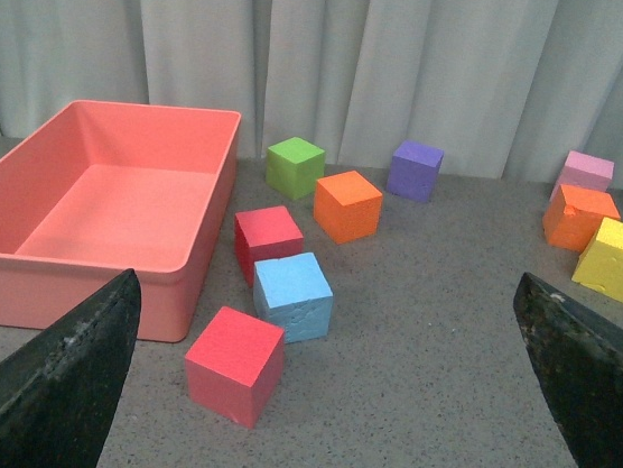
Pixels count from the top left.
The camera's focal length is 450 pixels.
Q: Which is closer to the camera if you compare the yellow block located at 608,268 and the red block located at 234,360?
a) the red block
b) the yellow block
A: a) the red block
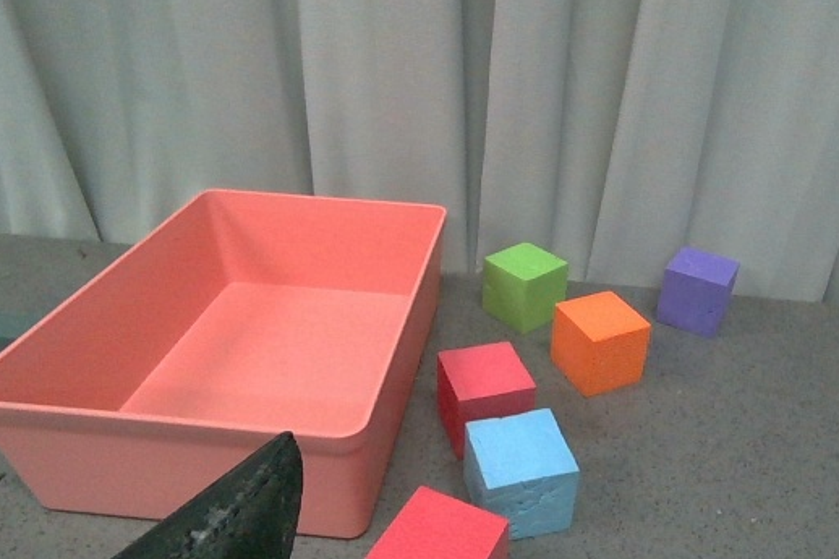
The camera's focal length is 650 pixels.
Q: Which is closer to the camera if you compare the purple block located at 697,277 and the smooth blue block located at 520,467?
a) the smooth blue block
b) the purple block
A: a) the smooth blue block
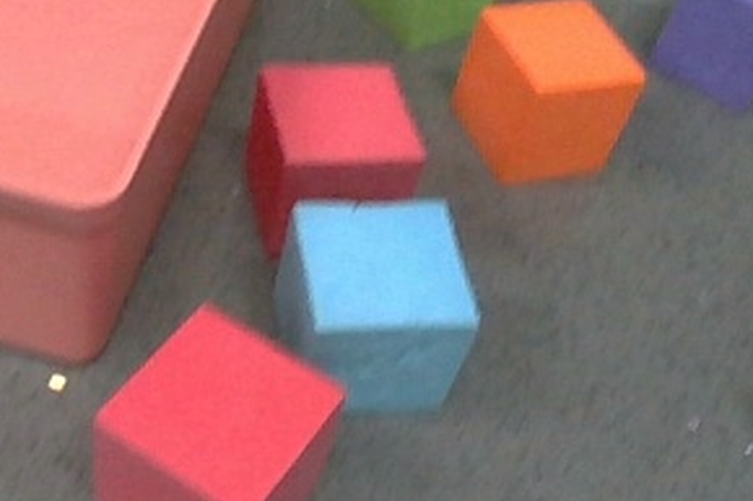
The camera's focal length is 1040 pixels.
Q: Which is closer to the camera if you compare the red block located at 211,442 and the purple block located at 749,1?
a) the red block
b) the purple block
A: a) the red block
